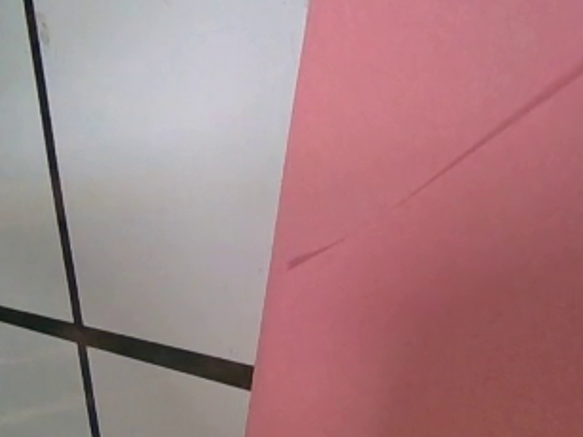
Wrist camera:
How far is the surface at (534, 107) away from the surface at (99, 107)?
3.2 inches
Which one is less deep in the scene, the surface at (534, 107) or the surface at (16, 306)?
The surface at (534, 107)
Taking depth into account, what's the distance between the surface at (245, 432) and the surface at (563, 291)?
2.3 inches
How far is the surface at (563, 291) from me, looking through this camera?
2.6 inches
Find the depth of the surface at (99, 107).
5.1 inches
